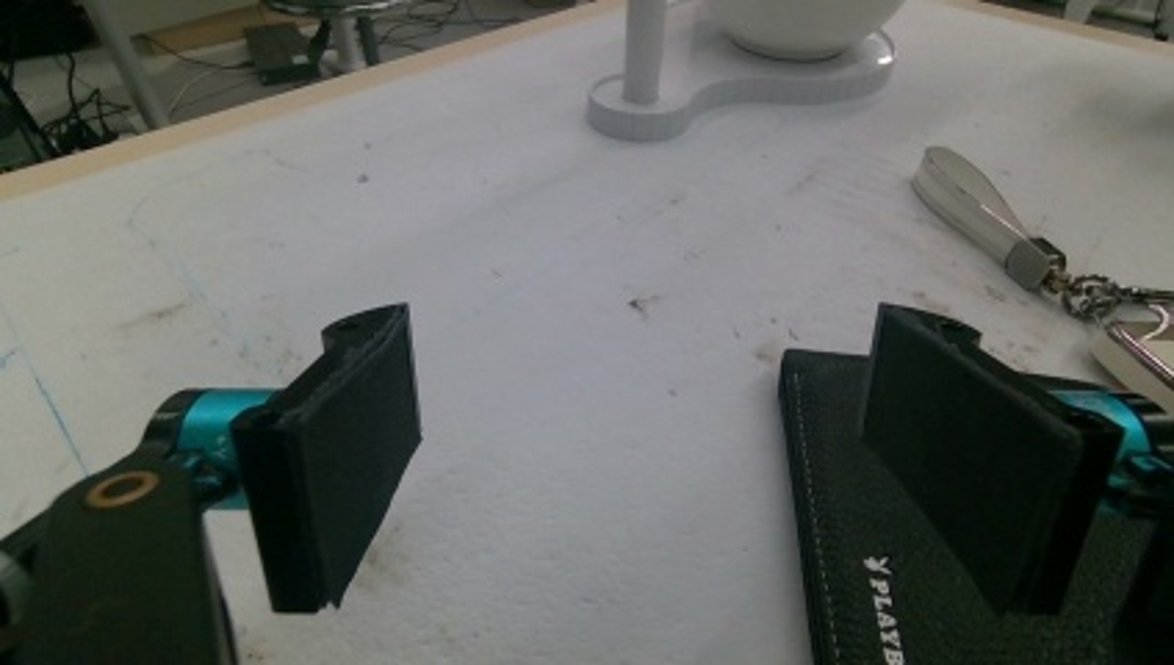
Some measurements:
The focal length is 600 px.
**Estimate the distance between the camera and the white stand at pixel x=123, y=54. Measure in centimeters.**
Roughly 138.4 centimeters.

